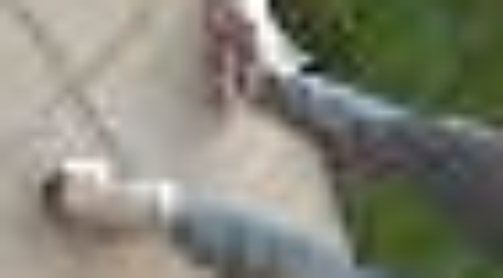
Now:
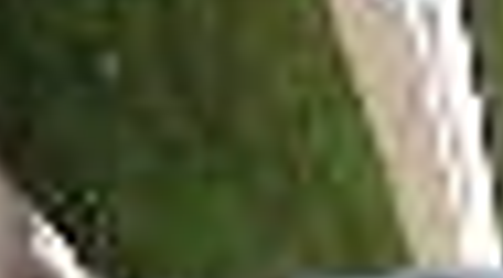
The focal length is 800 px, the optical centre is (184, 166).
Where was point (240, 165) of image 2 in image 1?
out of view
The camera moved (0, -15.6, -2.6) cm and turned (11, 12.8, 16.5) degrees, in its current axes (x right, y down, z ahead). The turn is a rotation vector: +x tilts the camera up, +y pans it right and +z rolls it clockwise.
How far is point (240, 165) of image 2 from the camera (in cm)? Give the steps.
Same point in image 1: out of view, so can't triangulate
Depth by eye ~ 214.9 cm
